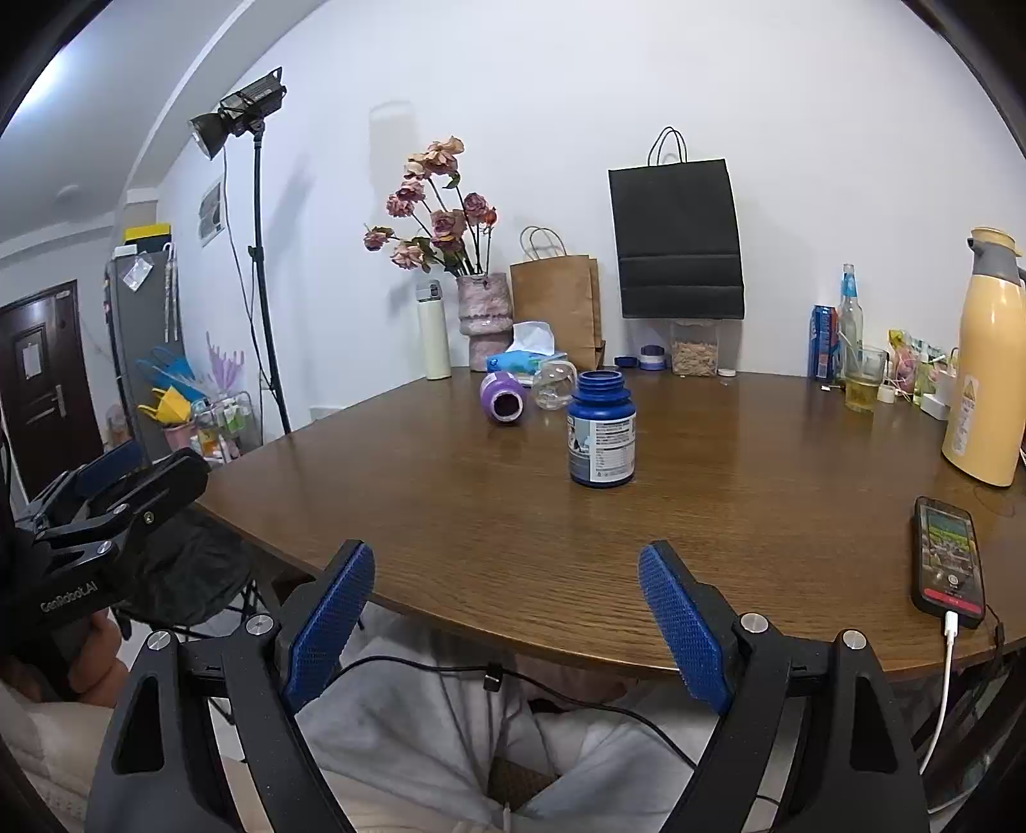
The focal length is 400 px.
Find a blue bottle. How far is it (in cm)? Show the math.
Position in the image: (600, 414)
Opposite edges: (601, 370), (601, 487)
Apparent size = 487 - 370 = 117 px
True size ~ 10.3 cm
Distance from the camera = focal length * true size / apparent size = 400 * 10.3 / 117 = 35.2 cm
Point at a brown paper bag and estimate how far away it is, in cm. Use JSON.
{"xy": [557, 290], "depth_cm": 83.7}
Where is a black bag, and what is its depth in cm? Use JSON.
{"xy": [678, 250], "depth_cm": 63.6}
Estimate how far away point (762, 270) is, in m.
0.666
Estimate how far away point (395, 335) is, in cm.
114.4
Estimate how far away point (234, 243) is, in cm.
137.5
